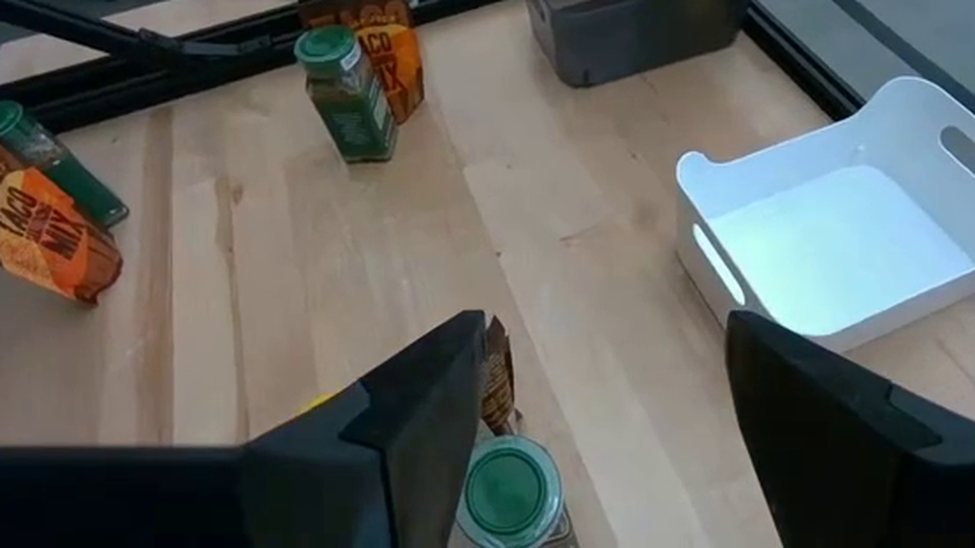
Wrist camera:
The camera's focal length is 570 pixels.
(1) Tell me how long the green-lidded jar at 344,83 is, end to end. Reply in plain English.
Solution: close to 11.0 centimetres
